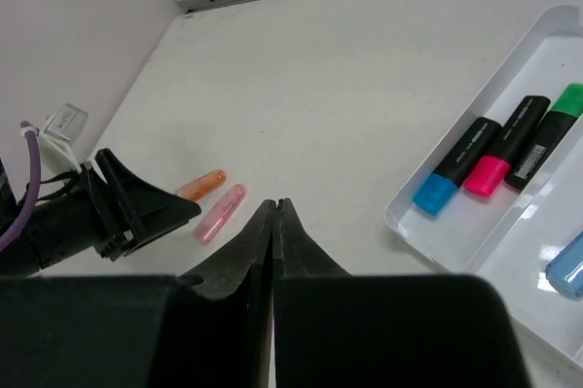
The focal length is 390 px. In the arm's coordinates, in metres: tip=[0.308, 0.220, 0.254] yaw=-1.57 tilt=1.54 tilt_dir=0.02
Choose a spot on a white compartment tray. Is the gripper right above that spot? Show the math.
White compartment tray: at (502, 239)
Where the gripper would land: (425, 331)
Error right in the image ≈ 0.076 m
Error up in the image ≈ 0.059 m
Image right, in the arm's axes = (cos(yaw), sin(yaw)) = (cos(-1.57), sin(-1.57)) = (0.001, -1.000)
Image up, in the arm's axes = (-sin(yaw), cos(yaw)) = (1.000, 0.001)
Move = error right × image right + error up × image up = 0.076 × (0.001, -1.000) + 0.059 × (1.000, 0.001) = (0.059, -0.076) m
Goal = tip + move = (0.308, 0.220) + (0.059, -0.076) = (0.367, 0.144) m
Length of the move = √(0.059² + (-0.076)²) = 0.096 m
Lined up (within 0.02 m)? 0.096 ≥ 0.02, so no
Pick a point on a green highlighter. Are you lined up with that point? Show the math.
Green highlighter: at (578, 95)
Where the gripper would land: (425, 331)
Error right in the image ≈ 0.169 m
Error up in the image ≈ 0.158 m
Image right, in the arm's axes = (cos(yaw), sin(yaw)) = (cos(-1.57), sin(-1.57)) = (0.001, -1.000)
Image up, in the arm's axes = (-sin(yaw), cos(yaw)) = (1.000, 0.001)
Move = error right × image right + error up × image up = 0.169 × (0.001, -1.000) + 0.158 × (1.000, 0.001) = (0.158, -0.169) m
Goal = tip + move = (0.308, 0.220) + (0.158, -0.169) = (0.466, 0.051) m
Length of the move = √(0.158² + (-0.169)²) = 0.231 m
Lined up (within 0.02 m)? 0.231 ≥ 0.02, so no
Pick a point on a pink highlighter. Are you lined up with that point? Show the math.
Pink highlighter: at (217, 217)
Where the gripper would land: (425, 331)
Error right in the image ≈ -0.221 m
Error up in the image ≈ 0.160 m
Image right, in the arm's axes = (cos(yaw), sin(yaw)) = (cos(-1.57), sin(-1.57)) = (0.001, -1.000)
Image up, in the arm's axes = (-sin(yaw), cos(yaw)) = (1.000, 0.001)
Move = error right × image right + error up × image up = -0.221 × (0.001, -1.000) + 0.160 × (1.000, 0.001) = (0.160, 0.221) m
Goal = tip + move = (0.308, 0.220) + (0.160, 0.221) = (0.468, 0.441) m
Length of the move = √(0.160² + 0.221²) = 0.273 m
Lined up (within 0.02 m)? 0.273 ≥ 0.02, so no
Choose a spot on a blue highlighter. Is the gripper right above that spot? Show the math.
Blue highlighter: at (442, 184)
Where the gripper would land: (425, 331)
Error right in the image ≈ 0.045 m
Error up in the image ≈ 0.113 m
Image right, in the arm's axes = (cos(yaw), sin(yaw)) = (cos(-1.57), sin(-1.57)) = (0.001, -1.000)
Image up, in the arm's axes = (-sin(yaw), cos(yaw)) = (1.000, 0.001)
Move = error right × image right + error up × image up = 0.045 × (0.001, -1.000) + 0.113 × (1.000, 0.001) = (0.113, -0.045) m
Goal = tip + move = (0.308, 0.220) + (0.113, -0.045) = (0.421, 0.175) m
Length of the move = √(0.113² + (-0.045)²) = 0.122 m
Lined up (within 0.02 m)? 0.122 ≥ 0.02, so no
